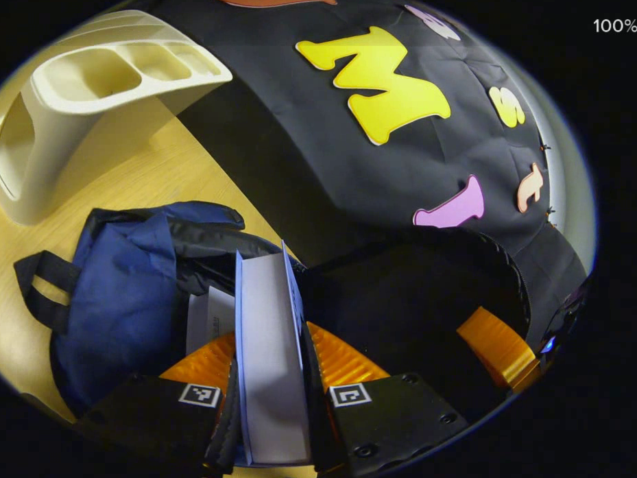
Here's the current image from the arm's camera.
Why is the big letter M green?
The big letter M is actually yellow, not green.
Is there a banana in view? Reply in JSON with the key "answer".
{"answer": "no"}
Say how far the surface at 186,249 is from the navy blue fabric schoolbag @ 129,293. Answer in centimeters.
8.2
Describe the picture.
A gripper holds a thick book-like object by an open navy blue bag on a wooden surface, with a cream plastic holder and a black sheet bearing colourful letters nearby.
How do the navy blue fabric schoolbag @ 129,293 and the surface at 289,242 compare, which is closer to the camera?
navy blue fabric schoolbag @ 129,293
What's the range from the camera to the surface at 344,222 (centimeters)?
57.4
